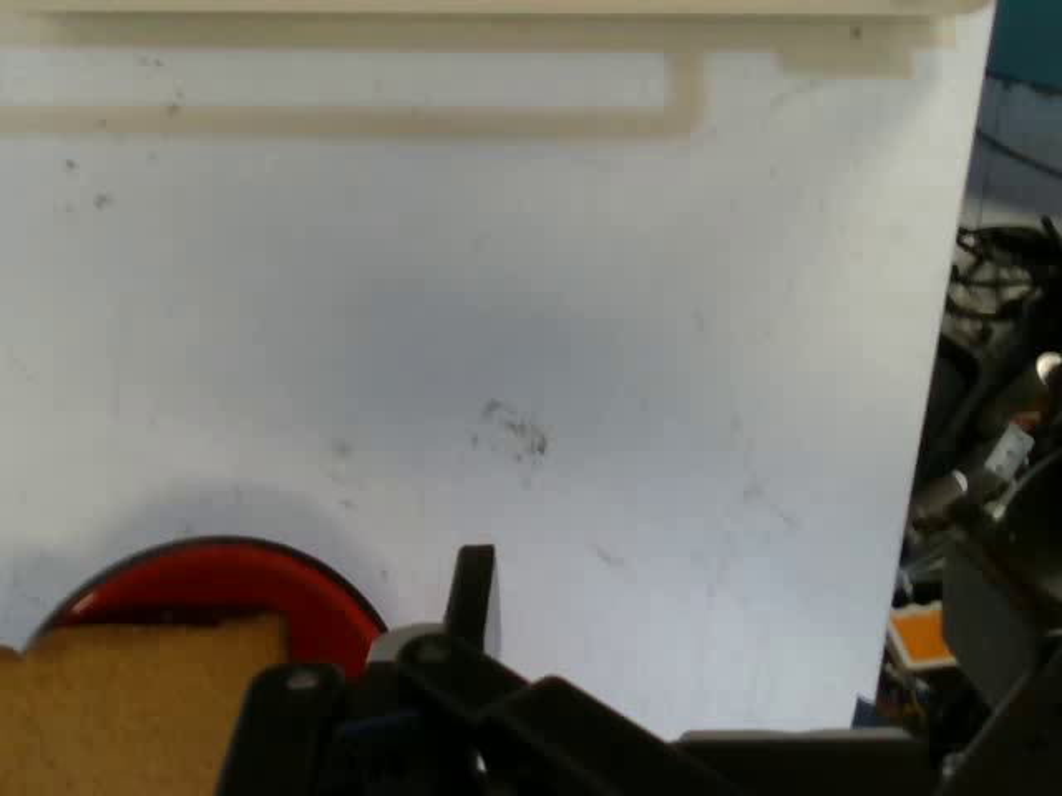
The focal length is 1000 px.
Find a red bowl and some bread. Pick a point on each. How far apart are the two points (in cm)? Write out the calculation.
Red bowl: pixel (224, 581), depth ≈ 40.4 cm
Bread: pixel (133, 705), depth ≈ 37.6 cm
Gap across the image ≈ 4.8 cm
Depth gap = 40.4 − 37.6 = 2.8 cm
Total distance = √(gap across the image² + depth gap²) = √(4.8² + 2.8²) = 5.6 cm
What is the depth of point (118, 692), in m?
0.38
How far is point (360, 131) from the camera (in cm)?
48.3
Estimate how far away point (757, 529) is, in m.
0.44
